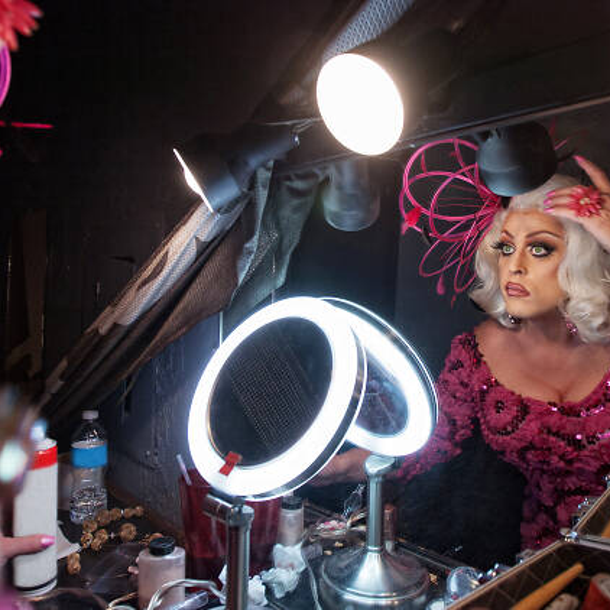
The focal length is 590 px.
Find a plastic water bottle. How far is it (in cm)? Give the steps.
Location: (88, 469)
Endpoints: (83, 521), (91, 411)
Size in pixels = sqrt((91 - 83)^2 + (521 - 411)^2) = 110 px
True size ≈ 19.5 cm
Distance from the camera = focal length * true size / size in pixels = 590 * 19.5 / 110 = 104.6 cm
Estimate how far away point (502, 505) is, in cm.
97.7
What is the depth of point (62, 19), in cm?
131.2
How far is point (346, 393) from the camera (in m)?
0.539
